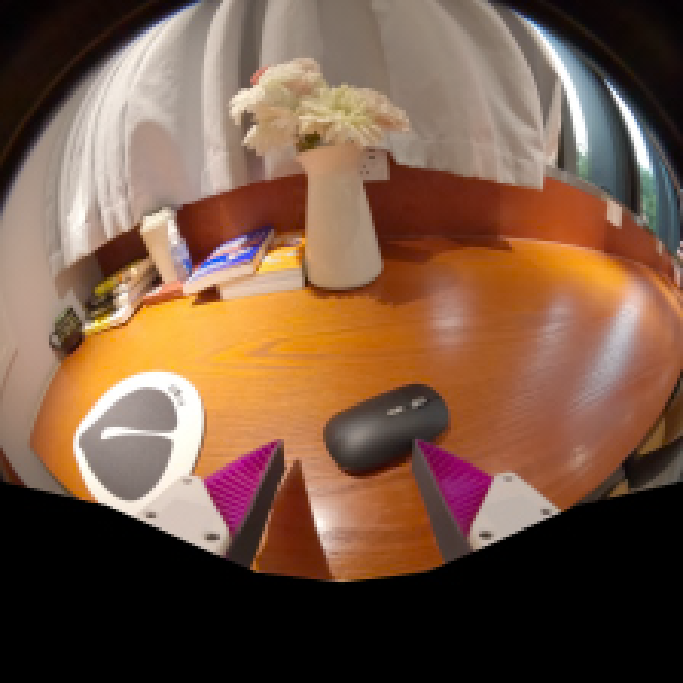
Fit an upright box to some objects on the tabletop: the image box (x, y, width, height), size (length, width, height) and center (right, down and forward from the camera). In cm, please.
- black computer mouse: [323, 384, 125, 89]; [9.7, 4.9, 3.1]; [3.6, 7.1, 20.2] cm

